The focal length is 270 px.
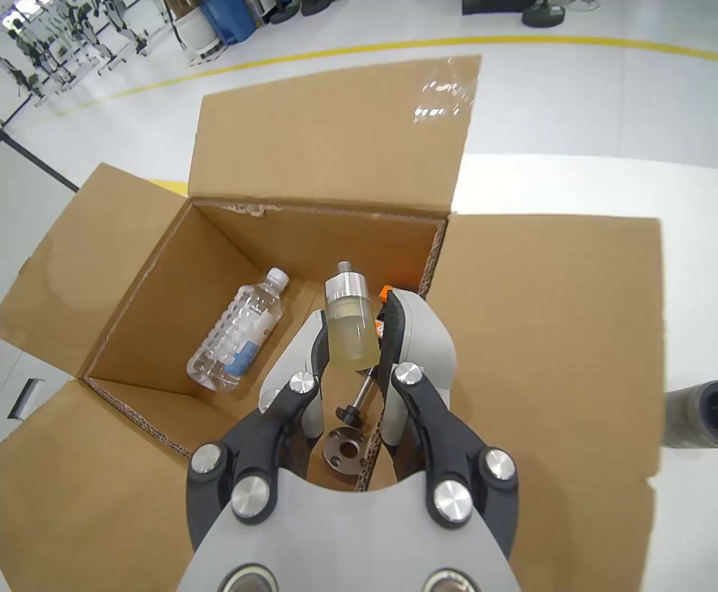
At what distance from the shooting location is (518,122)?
4.110 feet

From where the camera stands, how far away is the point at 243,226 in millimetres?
333

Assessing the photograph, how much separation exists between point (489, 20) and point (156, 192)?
8.389ft

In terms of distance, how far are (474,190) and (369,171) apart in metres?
0.240

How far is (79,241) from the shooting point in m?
0.292

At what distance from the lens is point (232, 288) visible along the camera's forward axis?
0.416 m

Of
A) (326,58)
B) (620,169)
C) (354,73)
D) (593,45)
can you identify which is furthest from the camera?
(326,58)

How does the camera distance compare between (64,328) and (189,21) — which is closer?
(64,328)

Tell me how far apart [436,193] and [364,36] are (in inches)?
108.87

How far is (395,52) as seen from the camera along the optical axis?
181.1 cm

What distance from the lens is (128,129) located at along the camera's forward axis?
2534 millimetres

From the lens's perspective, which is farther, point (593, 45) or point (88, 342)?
point (593, 45)

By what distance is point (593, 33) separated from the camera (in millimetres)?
1360

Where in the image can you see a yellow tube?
[349, 337]

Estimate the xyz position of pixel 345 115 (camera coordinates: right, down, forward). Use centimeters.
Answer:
(-0.9, -18.0, 25.0)

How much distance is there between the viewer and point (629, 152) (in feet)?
3.351

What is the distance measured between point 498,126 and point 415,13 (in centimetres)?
165.8

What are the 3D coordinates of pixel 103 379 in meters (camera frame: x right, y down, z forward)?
(-0.277, 0.082, 0.291)
